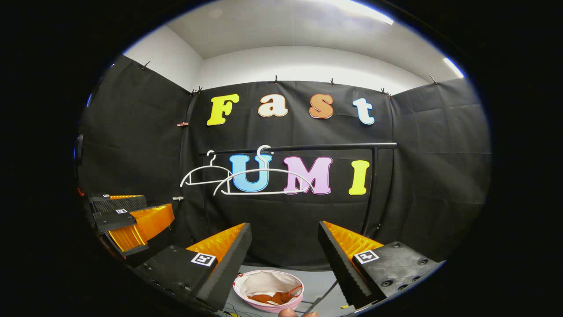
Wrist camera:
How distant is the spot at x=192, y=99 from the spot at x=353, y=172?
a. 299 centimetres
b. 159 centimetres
b.
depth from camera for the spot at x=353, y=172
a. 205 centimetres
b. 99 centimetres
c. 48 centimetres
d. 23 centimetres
b.
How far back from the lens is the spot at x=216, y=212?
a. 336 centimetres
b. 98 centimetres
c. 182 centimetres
b.
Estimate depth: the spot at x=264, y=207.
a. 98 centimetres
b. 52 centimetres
a.
